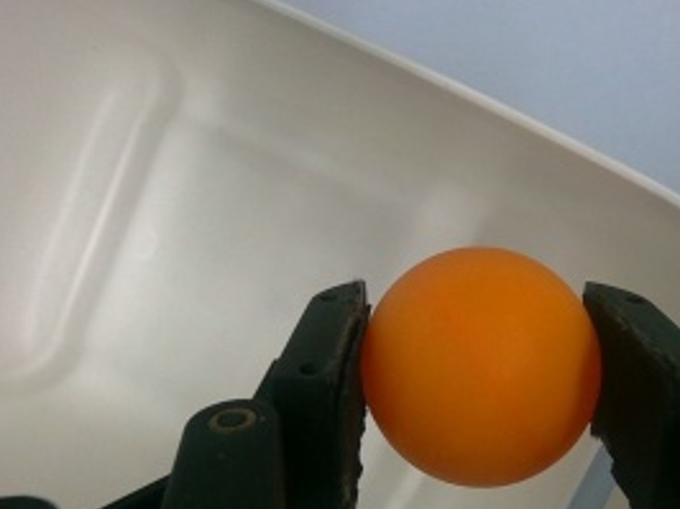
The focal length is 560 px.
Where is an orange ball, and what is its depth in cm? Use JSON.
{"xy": [481, 349], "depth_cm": 8.4}
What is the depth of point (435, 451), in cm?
8.6
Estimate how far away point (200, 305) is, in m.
0.261
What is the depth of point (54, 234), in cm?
25.6
